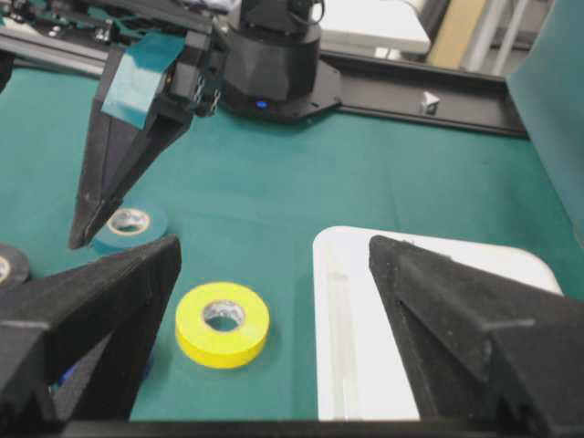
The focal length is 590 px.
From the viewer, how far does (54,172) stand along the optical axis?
1.941ft

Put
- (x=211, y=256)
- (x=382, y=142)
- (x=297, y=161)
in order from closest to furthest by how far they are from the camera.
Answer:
(x=211, y=256), (x=297, y=161), (x=382, y=142)

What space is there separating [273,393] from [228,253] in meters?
0.15

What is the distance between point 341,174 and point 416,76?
0.31 m

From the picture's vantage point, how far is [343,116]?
30.82 inches

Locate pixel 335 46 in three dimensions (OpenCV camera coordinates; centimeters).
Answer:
(9.6, -37.8, 123.0)

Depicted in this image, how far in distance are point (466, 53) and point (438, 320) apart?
2.78 m

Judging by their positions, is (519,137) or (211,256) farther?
(519,137)

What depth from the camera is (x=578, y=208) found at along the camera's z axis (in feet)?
2.11

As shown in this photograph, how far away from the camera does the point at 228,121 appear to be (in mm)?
724

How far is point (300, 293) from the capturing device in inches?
20.38

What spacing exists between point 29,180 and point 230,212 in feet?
0.65

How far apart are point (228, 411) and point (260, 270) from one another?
0.15m

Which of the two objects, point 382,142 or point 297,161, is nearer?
point 297,161

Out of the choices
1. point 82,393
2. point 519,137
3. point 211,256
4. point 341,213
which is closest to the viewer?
point 82,393

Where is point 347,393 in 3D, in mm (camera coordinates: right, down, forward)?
(44, 125, 444)

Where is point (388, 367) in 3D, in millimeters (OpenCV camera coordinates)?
(79, 111, 469)

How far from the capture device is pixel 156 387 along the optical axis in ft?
1.39

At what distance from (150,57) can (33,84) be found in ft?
1.67

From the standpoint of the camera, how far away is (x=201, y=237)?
1.816 feet

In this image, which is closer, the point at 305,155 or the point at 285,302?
the point at 285,302

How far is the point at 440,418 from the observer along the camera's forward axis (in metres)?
0.11

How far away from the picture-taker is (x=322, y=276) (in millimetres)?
480
